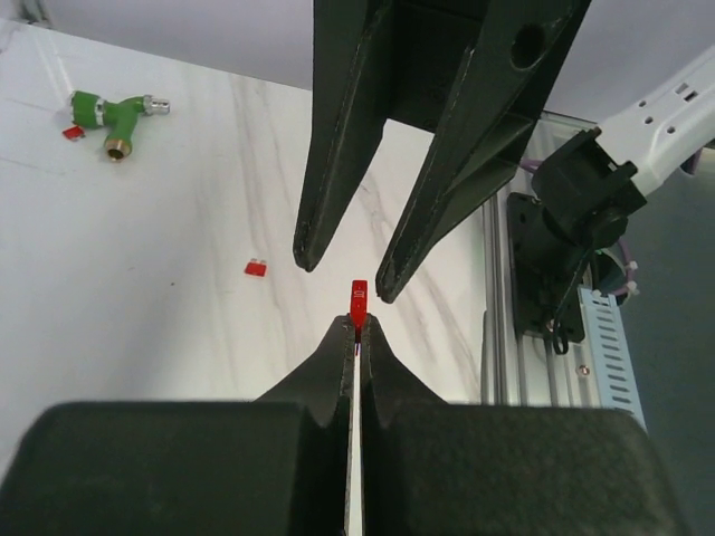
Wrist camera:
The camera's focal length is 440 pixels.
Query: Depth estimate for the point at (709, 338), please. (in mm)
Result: 459 millimetres.
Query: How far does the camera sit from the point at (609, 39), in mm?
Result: Approximately 579 millimetres.
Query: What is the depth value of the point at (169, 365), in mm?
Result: 354 millimetres.
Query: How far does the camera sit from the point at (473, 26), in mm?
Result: Estimated at 133 millimetres.
